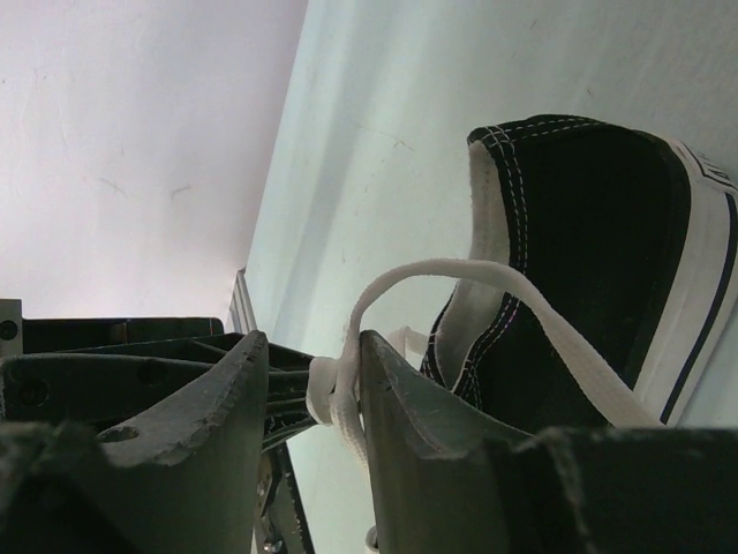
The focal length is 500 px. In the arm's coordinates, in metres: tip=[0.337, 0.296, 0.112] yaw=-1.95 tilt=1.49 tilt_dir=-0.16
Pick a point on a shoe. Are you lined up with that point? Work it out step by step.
Shoe: pixel (609, 218)
Where the gripper would land, going straight down: (449, 353)
Error right in the image ≈ 0.055 m
Error up in the image ≈ 0.023 m
Image right, in the arm's axes = (cos(yaw), sin(yaw)) = (cos(-1.95), sin(-1.95)) = (-0.370, -0.929)
Image up, in the arm's axes = (-sin(yaw), cos(yaw)) = (0.929, -0.370)
Move = error right · image right + error up · image up = 0.055 · (-0.370, -0.929) + 0.023 · (0.929, -0.370) = (0.001, -0.060) m
Target = tip + move = (0.337, 0.296) + (0.001, -0.060) = (0.338, 0.236) m
Length of the move = √(0.001² + (-0.060)²) = 0.060 m
Lined up (within 0.02 m)? 0.060 ≥ 0.02, so no
